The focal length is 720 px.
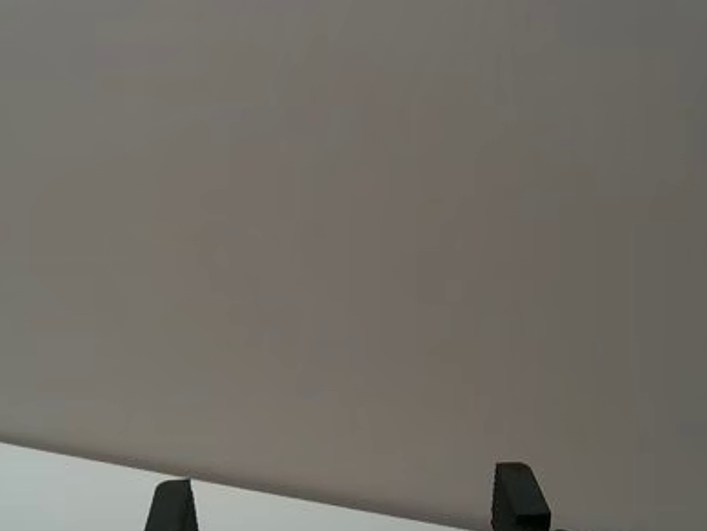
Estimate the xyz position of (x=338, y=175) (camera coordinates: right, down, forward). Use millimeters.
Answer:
(-9, -56, 452)

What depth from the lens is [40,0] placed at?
0.456 meters

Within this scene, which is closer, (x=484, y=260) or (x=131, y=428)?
(x=484, y=260)

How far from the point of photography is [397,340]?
0.465m

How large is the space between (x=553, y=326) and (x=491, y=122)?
13.0 centimetres

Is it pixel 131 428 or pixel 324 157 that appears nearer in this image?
pixel 324 157

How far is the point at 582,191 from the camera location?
0.426 metres

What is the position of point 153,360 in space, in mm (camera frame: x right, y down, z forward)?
(-143, 68, 504)

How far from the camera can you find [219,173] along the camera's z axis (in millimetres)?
466

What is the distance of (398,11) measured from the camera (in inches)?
16.51

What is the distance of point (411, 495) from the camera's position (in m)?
0.487

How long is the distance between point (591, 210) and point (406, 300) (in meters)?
0.124

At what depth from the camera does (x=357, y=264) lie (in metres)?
0.461

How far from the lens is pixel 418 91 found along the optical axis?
432 mm

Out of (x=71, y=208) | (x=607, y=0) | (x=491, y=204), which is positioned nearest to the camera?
(x=607, y=0)

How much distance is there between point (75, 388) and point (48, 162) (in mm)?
165

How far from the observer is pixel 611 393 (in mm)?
446

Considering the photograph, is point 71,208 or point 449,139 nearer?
point 449,139

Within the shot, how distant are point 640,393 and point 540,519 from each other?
325 millimetres

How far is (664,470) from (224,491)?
292 mm

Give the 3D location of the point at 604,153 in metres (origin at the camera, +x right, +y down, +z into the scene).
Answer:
(0.144, -0.064, 0.419)

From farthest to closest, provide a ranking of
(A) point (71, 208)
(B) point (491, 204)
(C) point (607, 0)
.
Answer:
(A) point (71, 208) > (B) point (491, 204) > (C) point (607, 0)

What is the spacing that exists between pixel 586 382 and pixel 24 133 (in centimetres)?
40.8
